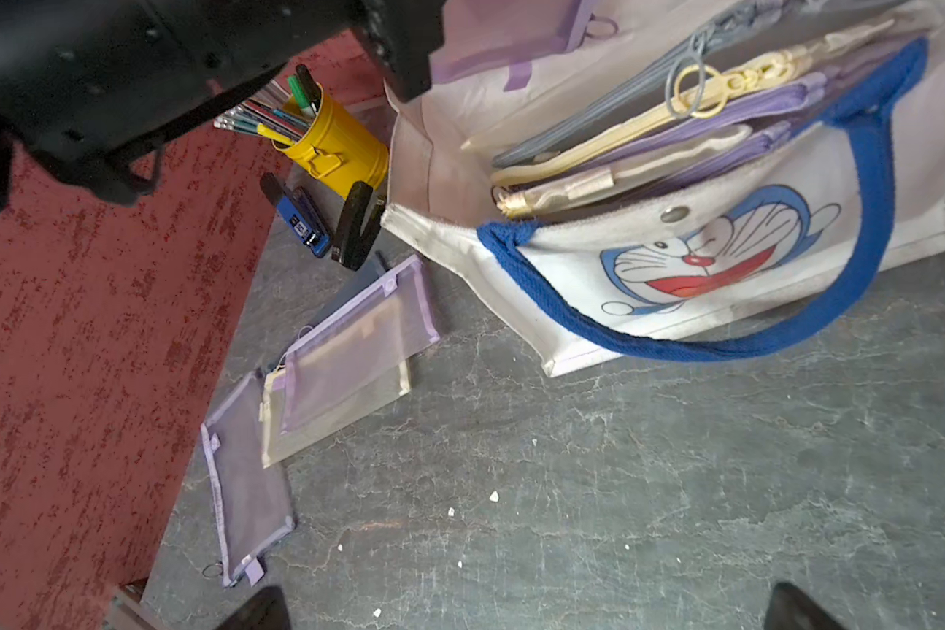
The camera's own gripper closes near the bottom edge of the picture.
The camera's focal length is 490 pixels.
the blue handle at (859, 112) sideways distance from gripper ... 12.6 cm to the right
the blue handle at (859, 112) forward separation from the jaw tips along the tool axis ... 13.7 cm
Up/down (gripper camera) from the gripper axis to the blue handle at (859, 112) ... up
